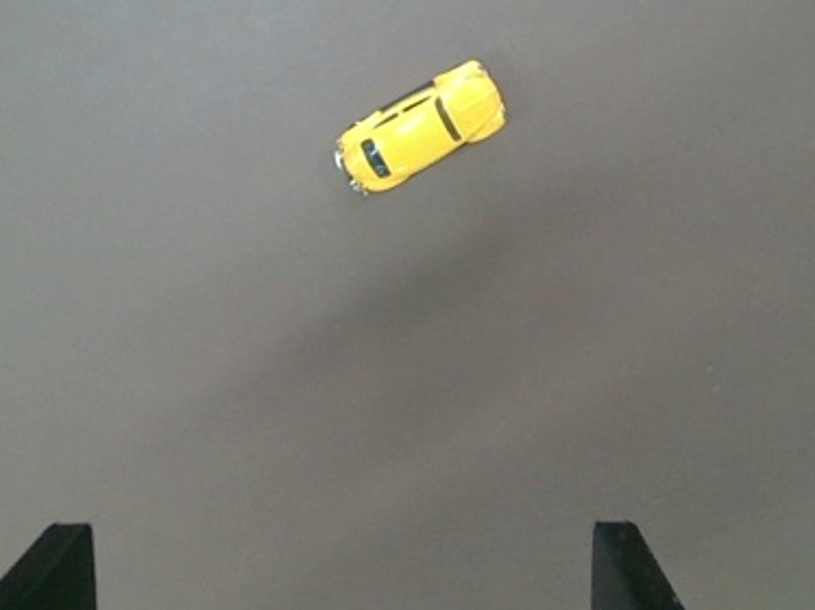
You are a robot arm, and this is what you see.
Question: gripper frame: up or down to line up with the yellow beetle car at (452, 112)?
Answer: The gripper should go up.

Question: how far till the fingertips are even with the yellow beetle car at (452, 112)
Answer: The yellow beetle car at (452, 112): 36.8 centimeters.

